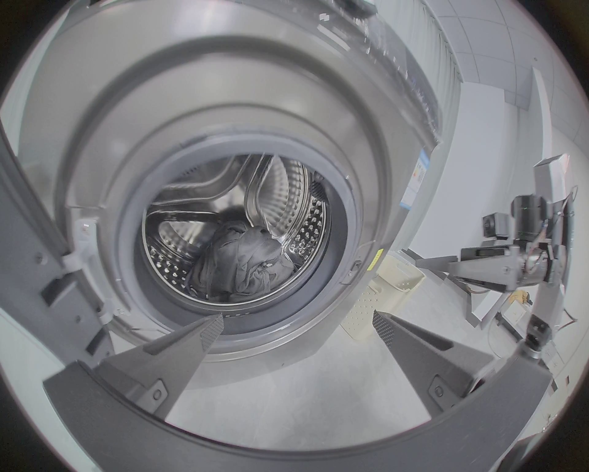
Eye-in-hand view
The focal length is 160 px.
Tell me which of the spot at pixel x=172, y=174 and the spot at pixel x=310, y=275 sits nearer to the lens. That would be the spot at pixel x=172, y=174.
What's the depth of the spot at pixel x=213, y=177 in this frame in centimetres? About 35.0 centimeters.
Looking at this photo, is the spot at pixel x=205, y=125 farther from the camera than the spot at pixel x=296, y=272? Reply YES or NO. NO
Checking: how far is the spot at pixel x=161, y=220 from my camera right now in centimetres? Somewhere near 34.3 centimeters.
